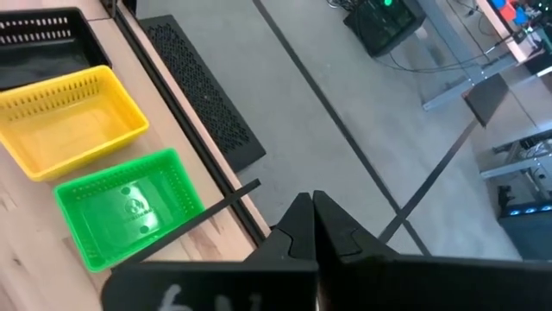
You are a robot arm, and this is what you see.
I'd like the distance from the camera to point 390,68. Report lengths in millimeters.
2737

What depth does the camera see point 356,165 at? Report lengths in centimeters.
201.9

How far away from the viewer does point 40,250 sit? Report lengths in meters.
0.391

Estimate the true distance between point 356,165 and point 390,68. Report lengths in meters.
1.292

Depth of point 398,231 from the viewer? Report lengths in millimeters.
1987

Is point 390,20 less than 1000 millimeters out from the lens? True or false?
false

